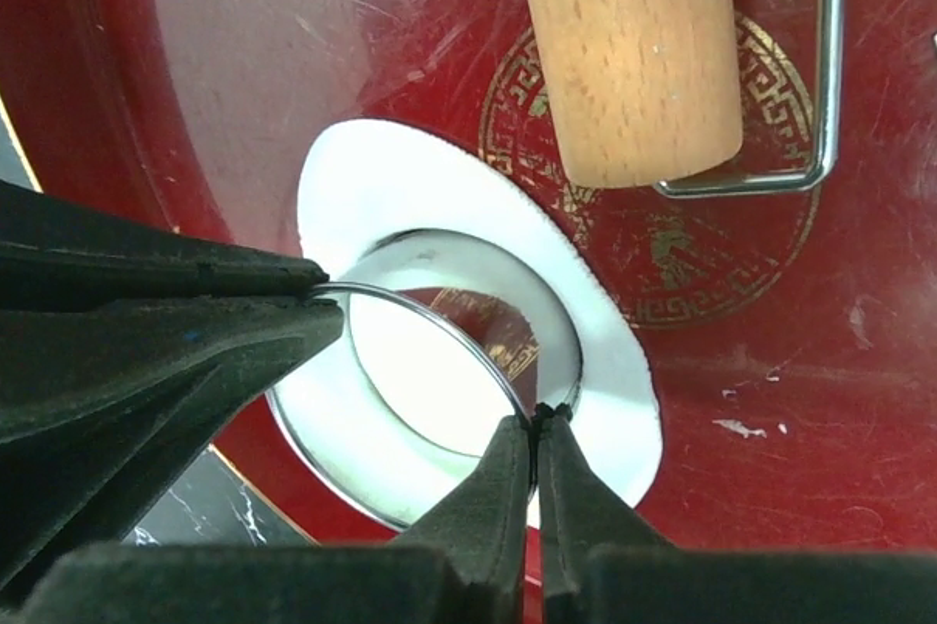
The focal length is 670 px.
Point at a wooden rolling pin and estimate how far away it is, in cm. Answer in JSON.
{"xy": [632, 20], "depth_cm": 9.2}
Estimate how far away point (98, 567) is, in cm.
3.4
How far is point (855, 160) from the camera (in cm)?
11.8
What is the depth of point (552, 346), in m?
0.156
